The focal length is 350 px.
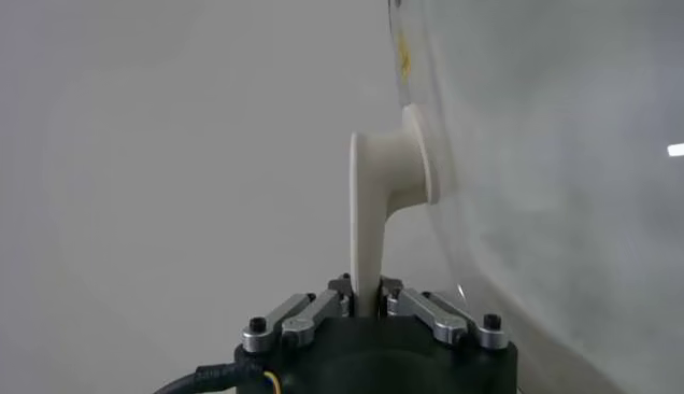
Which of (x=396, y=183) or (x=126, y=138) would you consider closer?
(x=396, y=183)

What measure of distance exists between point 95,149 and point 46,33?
16.6cm

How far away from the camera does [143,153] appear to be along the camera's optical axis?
0.498m

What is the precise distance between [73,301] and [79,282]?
0.030 meters

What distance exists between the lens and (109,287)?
19.95 inches

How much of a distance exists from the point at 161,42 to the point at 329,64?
23.4 centimetres

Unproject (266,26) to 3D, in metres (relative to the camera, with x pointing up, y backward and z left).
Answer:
(0.238, -0.494, 0.106)

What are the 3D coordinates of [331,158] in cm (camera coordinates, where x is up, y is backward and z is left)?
(5.5, -50.8, 1.4)

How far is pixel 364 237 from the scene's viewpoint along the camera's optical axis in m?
0.213

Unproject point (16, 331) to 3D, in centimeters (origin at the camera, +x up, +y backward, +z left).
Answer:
(-19.1, -50.4, 46.5)

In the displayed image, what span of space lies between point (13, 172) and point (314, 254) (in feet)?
1.426

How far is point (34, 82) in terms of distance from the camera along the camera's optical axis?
0.487 metres

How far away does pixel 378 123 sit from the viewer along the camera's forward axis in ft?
1.665

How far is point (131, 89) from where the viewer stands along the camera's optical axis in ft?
1.615

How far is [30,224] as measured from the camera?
49.7 centimetres

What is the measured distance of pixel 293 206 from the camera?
51.0cm

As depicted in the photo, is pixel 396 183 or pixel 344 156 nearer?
pixel 396 183

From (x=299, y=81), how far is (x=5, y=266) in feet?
1.609

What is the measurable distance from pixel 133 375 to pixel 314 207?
364 millimetres

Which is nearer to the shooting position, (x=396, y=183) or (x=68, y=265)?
(x=396, y=183)

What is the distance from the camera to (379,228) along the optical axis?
215 mm
